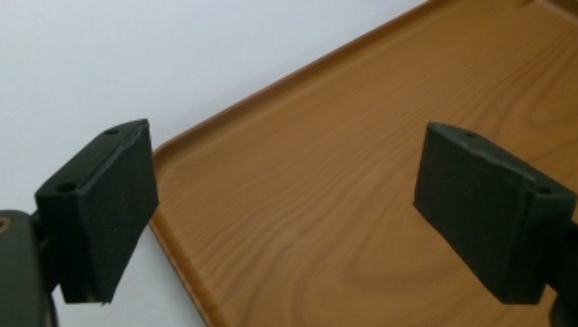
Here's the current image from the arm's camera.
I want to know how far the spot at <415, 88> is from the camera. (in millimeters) 271 millimeters
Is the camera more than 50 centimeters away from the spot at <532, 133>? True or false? false
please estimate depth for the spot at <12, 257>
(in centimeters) 5.9 centimeters
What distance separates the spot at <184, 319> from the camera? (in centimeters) 18.8 centimeters
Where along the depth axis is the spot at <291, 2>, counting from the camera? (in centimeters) 31.4 centimeters
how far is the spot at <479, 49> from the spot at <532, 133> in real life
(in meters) 0.079 meters
